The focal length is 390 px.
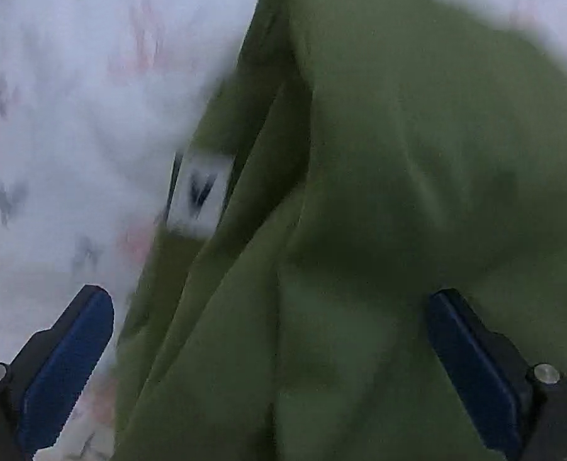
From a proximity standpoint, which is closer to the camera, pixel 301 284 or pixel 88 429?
pixel 301 284

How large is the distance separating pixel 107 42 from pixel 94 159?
65mm

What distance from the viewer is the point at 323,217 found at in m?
0.094

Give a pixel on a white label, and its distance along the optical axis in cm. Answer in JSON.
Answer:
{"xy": [199, 196], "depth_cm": 13.9}

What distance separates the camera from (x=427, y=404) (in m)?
0.105

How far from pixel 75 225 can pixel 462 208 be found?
0.149m

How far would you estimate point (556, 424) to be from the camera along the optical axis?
0.171 feet

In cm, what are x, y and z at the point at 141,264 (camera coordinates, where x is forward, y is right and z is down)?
(15.6, -6.0, 1.5)

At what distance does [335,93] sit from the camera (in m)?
0.090

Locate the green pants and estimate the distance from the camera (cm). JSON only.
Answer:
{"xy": [392, 232], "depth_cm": 9.8}

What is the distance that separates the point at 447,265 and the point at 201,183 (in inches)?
3.52

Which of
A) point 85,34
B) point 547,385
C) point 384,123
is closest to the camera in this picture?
point 547,385

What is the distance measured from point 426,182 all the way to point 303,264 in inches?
1.52

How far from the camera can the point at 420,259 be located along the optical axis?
103mm

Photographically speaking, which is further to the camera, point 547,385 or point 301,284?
point 301,284

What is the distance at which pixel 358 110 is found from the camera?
0.090 meters

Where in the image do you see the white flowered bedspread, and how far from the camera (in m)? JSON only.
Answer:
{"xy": [2, 43], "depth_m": 0.149}

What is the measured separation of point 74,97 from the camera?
0.158 metres

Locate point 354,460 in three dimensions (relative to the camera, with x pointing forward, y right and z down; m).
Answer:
(0.100, 0.021, 0.069)

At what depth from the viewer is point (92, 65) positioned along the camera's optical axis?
163 mm
